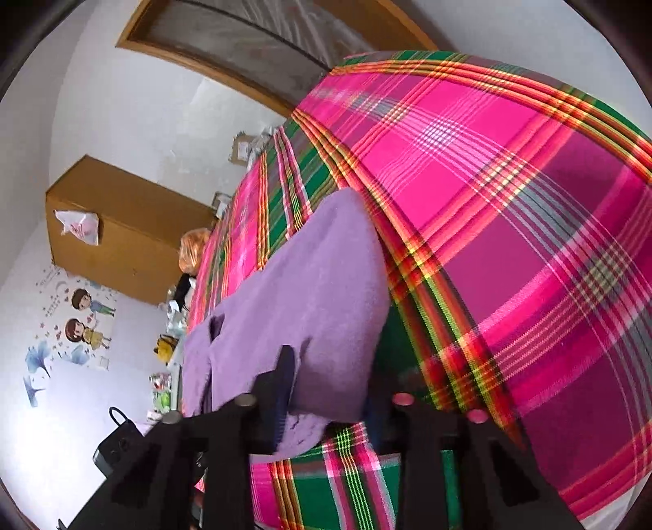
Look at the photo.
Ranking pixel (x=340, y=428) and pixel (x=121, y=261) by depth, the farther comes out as pixel (x=121, y=261).
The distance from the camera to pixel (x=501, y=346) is 7 centimetres.
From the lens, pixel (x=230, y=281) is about 37 centimetres away.
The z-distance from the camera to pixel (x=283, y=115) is 135 centimetres.
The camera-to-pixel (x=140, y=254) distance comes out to 138 centimetres.
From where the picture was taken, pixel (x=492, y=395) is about 7 centimetres away.
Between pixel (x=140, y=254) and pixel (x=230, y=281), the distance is 152 centimetres.
